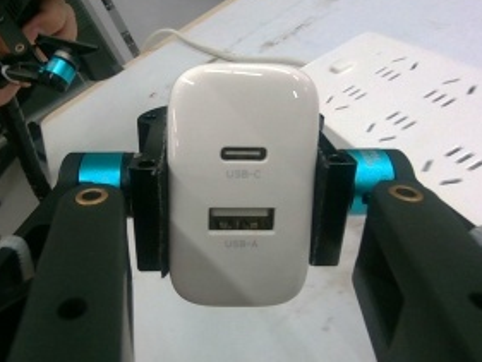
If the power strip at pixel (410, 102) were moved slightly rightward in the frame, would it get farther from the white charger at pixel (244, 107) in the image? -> yes
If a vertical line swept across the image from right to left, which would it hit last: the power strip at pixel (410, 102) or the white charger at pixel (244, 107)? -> the white charger
